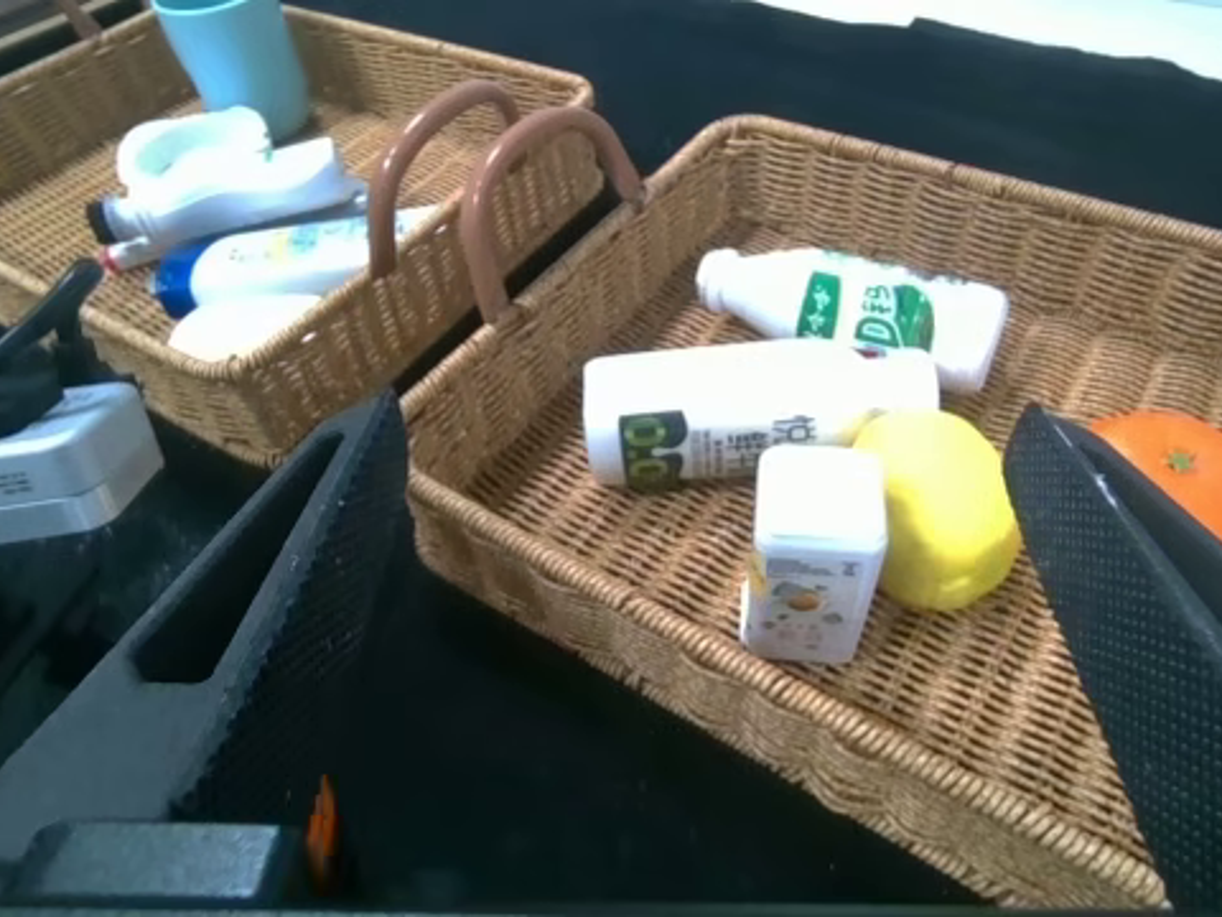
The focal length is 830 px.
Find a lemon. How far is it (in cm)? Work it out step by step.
Location: (950, 520)
Opposite edges: (921, 414), (959, 607)
Size in pixels = √((959 - 921)² + (607 - 414)²) = 197 px
Physical size ≈ 7.3 cm
Depth = focal length · physical size / size in pixels = 830 · 7.3 / 197 = 30.8 cm
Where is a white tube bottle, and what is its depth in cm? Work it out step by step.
Location: (805, 291)
Opposite edges: (704, 259), (997, 346)
Size in pixels = √((997 - 704)² + (346 - 259)²) = 306 px
Physical size ≈ 14.7 cm
Depth = focal length · physical size / size in pixels = 830 · 14.7 / 306 = 39.9 cm
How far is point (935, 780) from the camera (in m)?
0.229
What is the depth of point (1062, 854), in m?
0.216
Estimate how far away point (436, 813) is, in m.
0.295
